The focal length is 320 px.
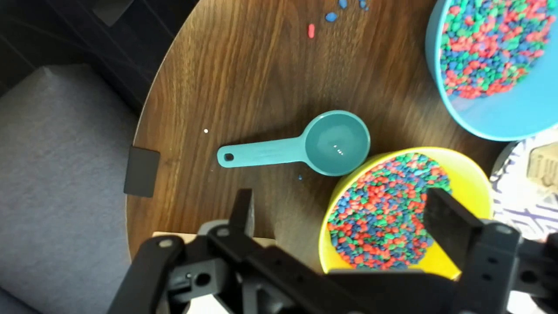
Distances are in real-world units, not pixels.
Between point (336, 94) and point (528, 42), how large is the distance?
0.19 meters

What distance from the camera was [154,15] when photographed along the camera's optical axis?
111.2 centimetres

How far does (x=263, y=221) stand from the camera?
35.8 cm

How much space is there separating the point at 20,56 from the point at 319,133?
128.6cm

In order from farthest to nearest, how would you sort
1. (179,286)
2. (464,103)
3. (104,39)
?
1. (104,39)
2. (464,103)
3. (179,286)

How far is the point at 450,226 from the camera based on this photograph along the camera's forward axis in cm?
13.8

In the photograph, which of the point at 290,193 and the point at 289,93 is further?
the point at 290,193

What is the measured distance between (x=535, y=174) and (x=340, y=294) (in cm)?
39.5

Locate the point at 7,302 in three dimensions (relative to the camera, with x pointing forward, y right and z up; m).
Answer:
(0.925, -0.790, -0.412)

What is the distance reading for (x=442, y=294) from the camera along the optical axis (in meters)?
0.09

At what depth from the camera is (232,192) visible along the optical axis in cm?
33.9

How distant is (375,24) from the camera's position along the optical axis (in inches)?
11.58

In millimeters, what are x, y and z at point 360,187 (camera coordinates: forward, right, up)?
(315, 78, -28)

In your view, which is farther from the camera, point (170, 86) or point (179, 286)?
point (170, 86)

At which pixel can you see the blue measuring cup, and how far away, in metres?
(338,135), 0.316 metres

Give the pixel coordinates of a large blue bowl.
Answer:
(514, 109)

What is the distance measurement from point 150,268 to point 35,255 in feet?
3.69

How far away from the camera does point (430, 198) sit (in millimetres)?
155

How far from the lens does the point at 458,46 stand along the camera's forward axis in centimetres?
29.3

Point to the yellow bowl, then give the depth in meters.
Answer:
(468, 192), 0.312 meters
